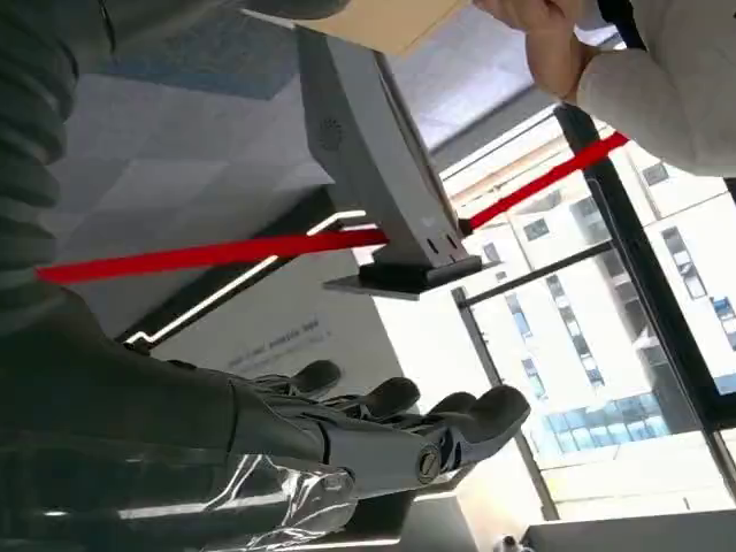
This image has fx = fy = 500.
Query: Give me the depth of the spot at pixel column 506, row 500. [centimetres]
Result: Close to 361.6 centimetres.
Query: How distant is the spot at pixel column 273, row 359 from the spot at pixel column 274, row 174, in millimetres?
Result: Looks like 1751 millimetres.
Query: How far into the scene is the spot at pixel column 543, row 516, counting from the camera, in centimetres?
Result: Close to 391.1 centimetres.
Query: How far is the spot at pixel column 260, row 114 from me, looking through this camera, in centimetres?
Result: It's about 224.6 centimetres away.
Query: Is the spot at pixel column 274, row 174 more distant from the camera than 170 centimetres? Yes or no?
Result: Yes
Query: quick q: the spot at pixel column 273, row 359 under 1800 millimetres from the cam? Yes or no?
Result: No
